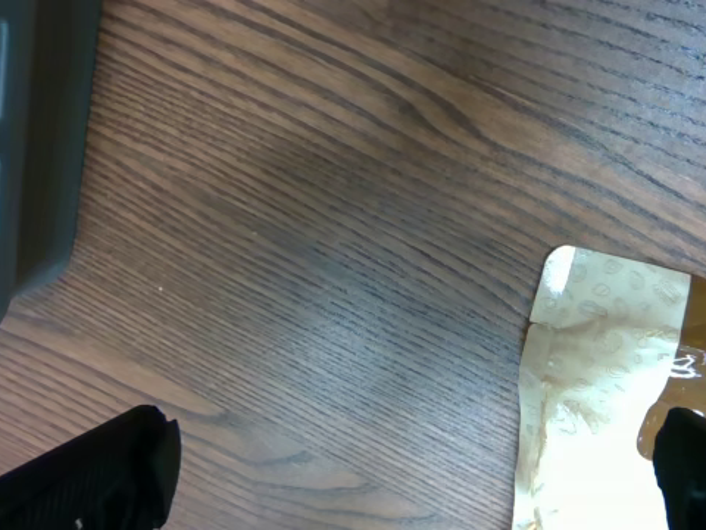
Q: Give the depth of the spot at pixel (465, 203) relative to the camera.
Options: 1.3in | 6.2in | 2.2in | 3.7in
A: 6.2in
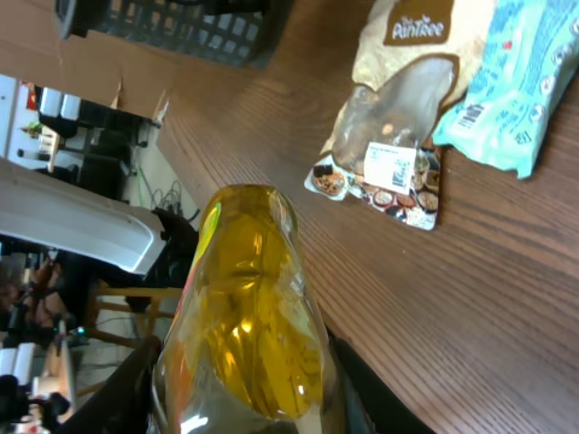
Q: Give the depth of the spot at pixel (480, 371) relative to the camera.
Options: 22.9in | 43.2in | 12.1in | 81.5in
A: 12.1in
